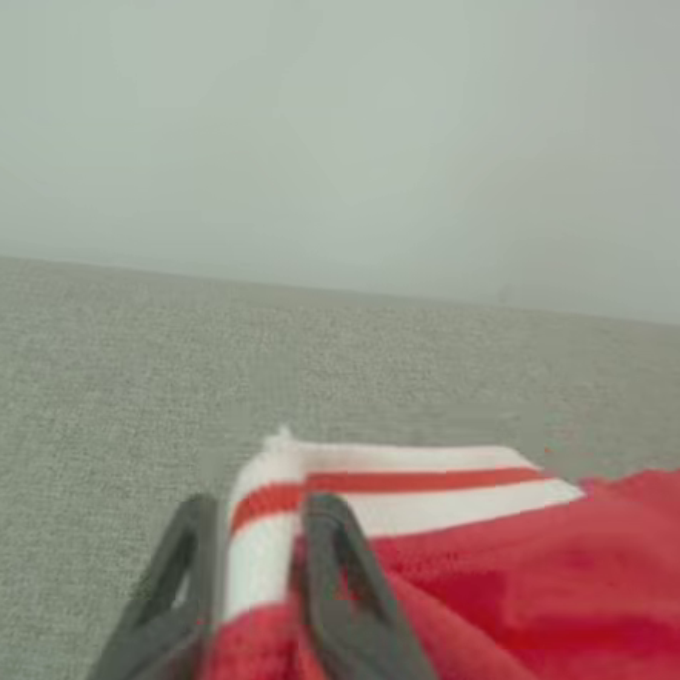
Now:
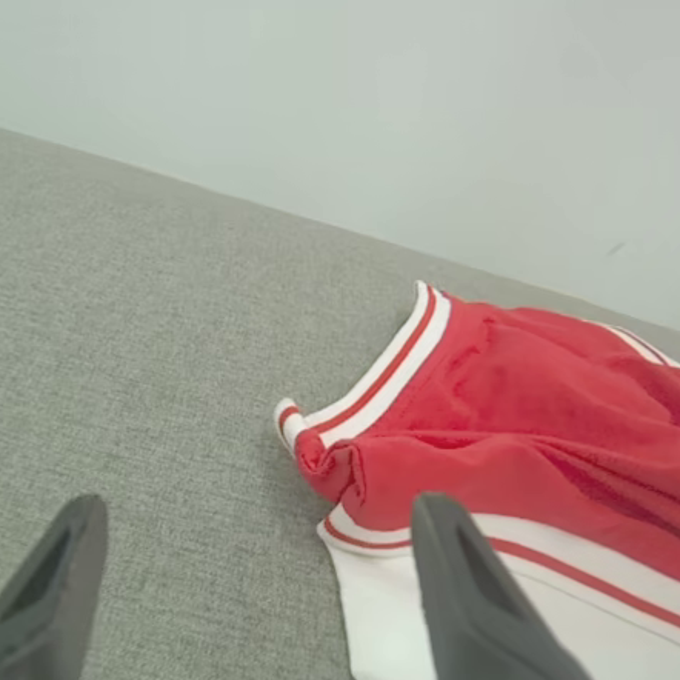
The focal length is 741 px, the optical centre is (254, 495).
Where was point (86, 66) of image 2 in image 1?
out of view
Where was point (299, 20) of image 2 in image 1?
[279, 11]
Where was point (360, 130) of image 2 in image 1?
[380, 145]
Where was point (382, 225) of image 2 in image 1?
[419, 261]
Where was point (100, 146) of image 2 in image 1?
[37, 216]
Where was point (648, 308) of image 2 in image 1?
out of view
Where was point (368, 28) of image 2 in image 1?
[377, 7]
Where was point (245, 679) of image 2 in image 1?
out of view
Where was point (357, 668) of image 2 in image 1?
out of view
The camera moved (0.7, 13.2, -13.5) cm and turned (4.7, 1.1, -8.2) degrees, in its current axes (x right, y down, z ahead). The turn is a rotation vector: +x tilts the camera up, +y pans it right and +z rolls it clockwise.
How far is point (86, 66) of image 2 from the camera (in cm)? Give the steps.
In image 1: out of view, so can't triangulate
Depth ≈ 56.4 cm
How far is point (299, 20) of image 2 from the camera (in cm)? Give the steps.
In image 1: (279, 11)
Lens distortion: too large to triangulate
Depth ≈ 53.7 cm
